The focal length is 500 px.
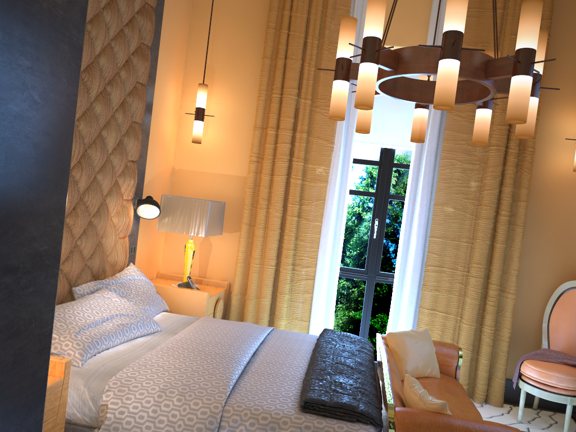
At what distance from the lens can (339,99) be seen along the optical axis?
263 centimetres

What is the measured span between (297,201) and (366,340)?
55.3 inches

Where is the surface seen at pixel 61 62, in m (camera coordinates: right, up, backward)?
(-0.41, 0.30, -0.91)

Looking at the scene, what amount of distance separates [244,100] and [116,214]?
1.71 m

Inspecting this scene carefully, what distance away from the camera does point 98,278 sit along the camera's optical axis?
350cm

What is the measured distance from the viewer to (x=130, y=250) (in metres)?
3.96

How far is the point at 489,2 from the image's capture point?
420cm

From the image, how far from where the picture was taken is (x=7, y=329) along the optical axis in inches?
33.8

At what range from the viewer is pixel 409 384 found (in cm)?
246

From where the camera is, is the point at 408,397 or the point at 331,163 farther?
the point at 331,163

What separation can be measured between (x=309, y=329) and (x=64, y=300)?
6.99 feet

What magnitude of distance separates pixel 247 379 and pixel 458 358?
175 cm

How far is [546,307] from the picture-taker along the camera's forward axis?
424cm

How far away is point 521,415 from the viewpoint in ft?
12.7

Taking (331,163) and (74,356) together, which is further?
(331,163)

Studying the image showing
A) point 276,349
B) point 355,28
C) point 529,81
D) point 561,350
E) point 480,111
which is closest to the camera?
point 529,81

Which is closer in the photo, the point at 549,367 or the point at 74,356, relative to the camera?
the point at 74,356

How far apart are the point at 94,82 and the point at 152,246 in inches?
71.0

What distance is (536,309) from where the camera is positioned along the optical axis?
4.34 metres

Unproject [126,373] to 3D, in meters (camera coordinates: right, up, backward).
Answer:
(-0.78, -0.71, -2.42)

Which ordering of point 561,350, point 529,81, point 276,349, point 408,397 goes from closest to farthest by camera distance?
point 529,81, point 408,397, point 276,349, point 561,350

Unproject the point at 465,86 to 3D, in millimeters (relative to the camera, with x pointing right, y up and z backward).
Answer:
(986, 775, -2770)

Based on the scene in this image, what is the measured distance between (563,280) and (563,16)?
2268 millimetres
